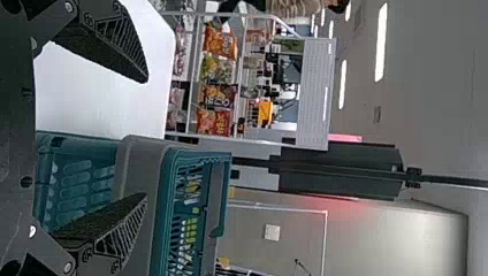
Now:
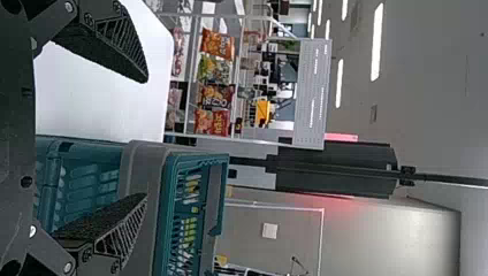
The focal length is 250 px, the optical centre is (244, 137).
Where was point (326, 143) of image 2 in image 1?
[330, 143]
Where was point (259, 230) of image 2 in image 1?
[261, 232]
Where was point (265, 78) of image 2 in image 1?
[268, 79]
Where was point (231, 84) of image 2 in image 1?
[234, 84]
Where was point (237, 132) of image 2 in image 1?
[240, 132]
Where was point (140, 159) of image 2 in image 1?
[137, 154]
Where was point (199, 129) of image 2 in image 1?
[201, 129]
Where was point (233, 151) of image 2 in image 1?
[235, 151]
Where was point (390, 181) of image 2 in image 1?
[395, 182]
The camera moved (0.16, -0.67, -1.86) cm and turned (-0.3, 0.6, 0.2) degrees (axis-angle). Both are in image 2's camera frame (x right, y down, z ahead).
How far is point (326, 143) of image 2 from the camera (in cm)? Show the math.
Match in image 1: (330, 143)
Lens distortion: small
Corrected for the turn = (330, 143) rotated by (0.3, -0.6, -0.2) degrees = (327, 141)
Shift in y = 141 - 143 = -2 px, too small to triangulate
Depth by eye ~ 159.6 cm
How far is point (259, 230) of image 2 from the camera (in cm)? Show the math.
Match in image 1: (261, 232)
Lens distortion: small
Corrected for the turn = (261, 232) rotated by (0.3, -0.6, -0.2) degrees = (259, 230)
Shift in x = 259 - 259 = 0 px, too small to triangulate
Depth by eye ~ 223.5 cm
